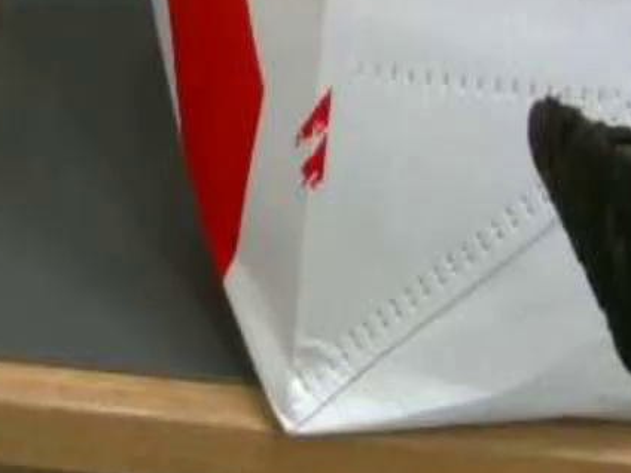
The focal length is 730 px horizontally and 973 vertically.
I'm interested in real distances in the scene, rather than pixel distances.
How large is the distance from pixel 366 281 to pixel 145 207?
0.458 feet

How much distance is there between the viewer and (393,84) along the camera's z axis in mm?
216

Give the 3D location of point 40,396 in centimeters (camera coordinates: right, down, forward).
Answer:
(-9.5, 4.2, 24.4)

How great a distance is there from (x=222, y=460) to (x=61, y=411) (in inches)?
2.23

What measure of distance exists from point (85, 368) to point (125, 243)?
0.066 meters

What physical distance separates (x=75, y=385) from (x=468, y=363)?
0.131 meters

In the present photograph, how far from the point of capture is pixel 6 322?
0.874 ft

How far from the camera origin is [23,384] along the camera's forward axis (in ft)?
0.811

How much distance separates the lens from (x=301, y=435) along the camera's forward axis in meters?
0.249

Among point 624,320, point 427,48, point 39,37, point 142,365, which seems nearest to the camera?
point 624,320

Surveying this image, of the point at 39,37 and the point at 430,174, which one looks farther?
the point at 39,37

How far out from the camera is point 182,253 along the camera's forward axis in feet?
1.033

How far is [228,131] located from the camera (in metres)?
0.241

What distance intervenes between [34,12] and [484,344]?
0.353m

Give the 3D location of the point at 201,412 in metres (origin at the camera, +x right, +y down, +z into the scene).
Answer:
(-0.040, 0.045, 0.252)

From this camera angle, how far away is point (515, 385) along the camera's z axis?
10.01 inches

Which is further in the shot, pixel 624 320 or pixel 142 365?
pixel 142 365

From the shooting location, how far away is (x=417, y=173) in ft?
0.741

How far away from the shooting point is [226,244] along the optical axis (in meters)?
0.258

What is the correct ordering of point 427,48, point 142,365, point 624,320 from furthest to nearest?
point 142,365 → point 427,48 → point 624,320

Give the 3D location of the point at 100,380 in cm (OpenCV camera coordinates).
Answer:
(-7.6, 3.9, 25.4)

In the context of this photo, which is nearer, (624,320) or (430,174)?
(624,320)

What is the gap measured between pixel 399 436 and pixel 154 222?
0.134 m
